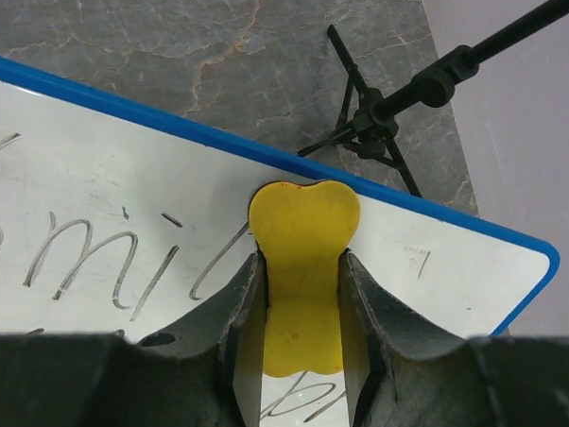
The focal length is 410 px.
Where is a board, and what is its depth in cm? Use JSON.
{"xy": [81, 193], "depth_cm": 14.9}
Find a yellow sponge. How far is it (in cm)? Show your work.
Location: (303, 216)
Edge pixels: (303, 186), (307, 371)
Apparent size = sqrt((307 - 303)^2 + (371 - 186)^2) = 185 px
Physical size: about 6.7 cm
Depth = focal length * physical size / apparent size = 410 * 6.7 / 185 = 14.8 cm
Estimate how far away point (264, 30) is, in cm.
35.3
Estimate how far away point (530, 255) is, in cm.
22.2
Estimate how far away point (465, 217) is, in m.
0.198
